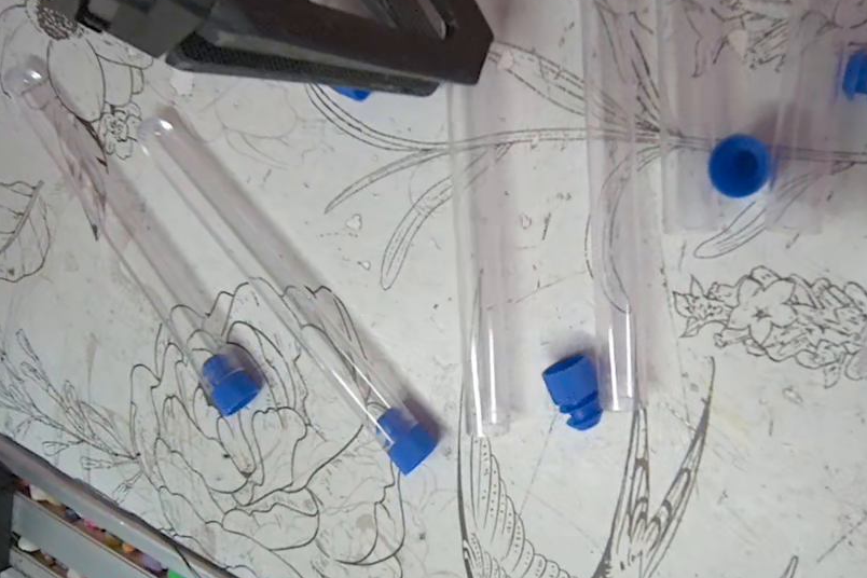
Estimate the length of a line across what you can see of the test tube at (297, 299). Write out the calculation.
Actual span ≈ 16.0 cm
Edges: (151, 118), (427, 458)
Span in pixels = √((427 - 151)² + (458 - 118)²) = 438 px
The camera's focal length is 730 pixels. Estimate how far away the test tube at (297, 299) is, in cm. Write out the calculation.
Depth = focal length · actual span / span in pixels = 730 · 16.0 / 438 = 26.7 cm
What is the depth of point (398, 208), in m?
0.25
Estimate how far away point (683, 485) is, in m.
0.23
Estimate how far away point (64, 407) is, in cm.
33.3
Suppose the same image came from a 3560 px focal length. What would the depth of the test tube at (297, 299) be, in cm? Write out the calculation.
Depth = focal length · actual span / span in pixels = 3560 · 16.0 / 438 = 130.0 cm
